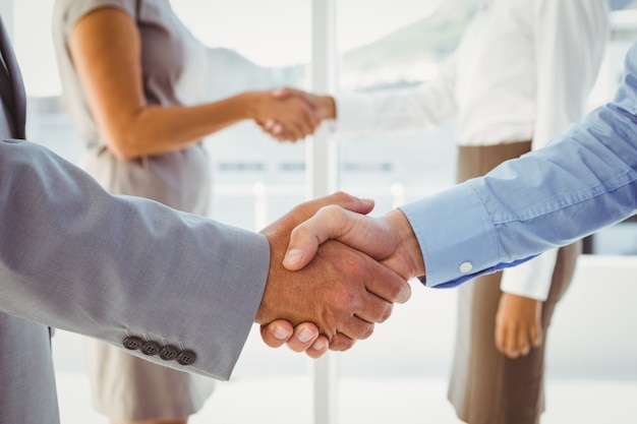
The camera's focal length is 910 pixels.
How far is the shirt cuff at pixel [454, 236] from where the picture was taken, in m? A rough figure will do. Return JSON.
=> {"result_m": 0.81}
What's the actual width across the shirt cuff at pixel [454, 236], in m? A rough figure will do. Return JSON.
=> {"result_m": 0.07}
